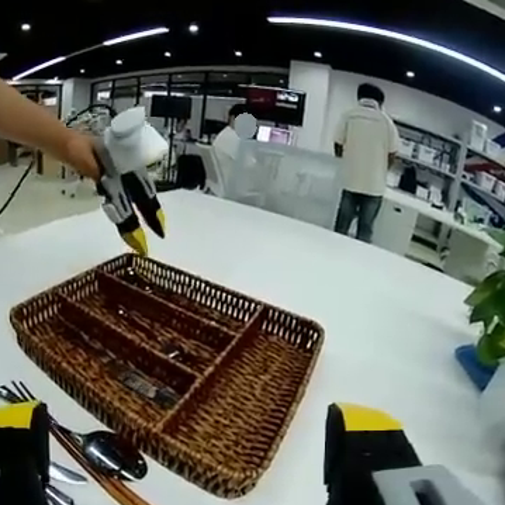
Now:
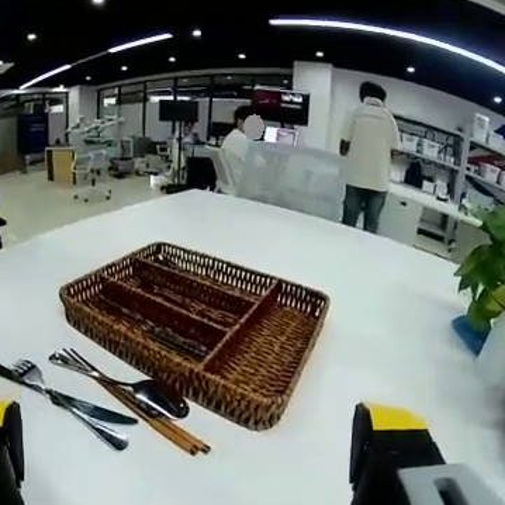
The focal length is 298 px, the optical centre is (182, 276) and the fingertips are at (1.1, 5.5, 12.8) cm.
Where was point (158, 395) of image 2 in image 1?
[111, 450]
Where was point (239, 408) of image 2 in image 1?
[206, 477]
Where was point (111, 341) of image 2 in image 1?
[62, 378]
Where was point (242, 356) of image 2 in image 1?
[216, 402]
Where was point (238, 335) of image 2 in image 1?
[212, 378]
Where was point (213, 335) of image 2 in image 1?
[181, 377]
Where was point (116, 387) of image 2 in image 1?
[65, 435]
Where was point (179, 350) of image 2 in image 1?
[138, 398]
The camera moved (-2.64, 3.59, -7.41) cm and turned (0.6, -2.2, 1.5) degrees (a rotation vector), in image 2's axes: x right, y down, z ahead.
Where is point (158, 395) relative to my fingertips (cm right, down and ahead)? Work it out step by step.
Same point in image 1: (111, 450)
Lens distortion: too large to triangulate
Depth ~ 31.9 cm
Right of the camera ~ -2.8 cm
Down from the camera ~ 13.7 cm
From the fingertips = (right, down, depth) - fingertips = (-2.8, 13.7, 31.9) - (1.1, 5.5, 12.8) = (-3.9, 8.2, 19.1) cm
Between the fingers? no
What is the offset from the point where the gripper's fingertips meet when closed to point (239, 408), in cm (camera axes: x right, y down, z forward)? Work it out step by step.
Same point in image 1: (206, 477)
Lens distortion: too large to triangulate
Depth ~ 28.3 cm
Right of the camera ~ 6.0 cm
Down from the camera ~ 13.8 cm
From the fingertips = (right, down, depth) - fingertips = (6.0, 13.8, 28.3) - (1.1, 5.5, 12.8) = (4.9, 8.3, 15.5) cm
Between the fingers? no
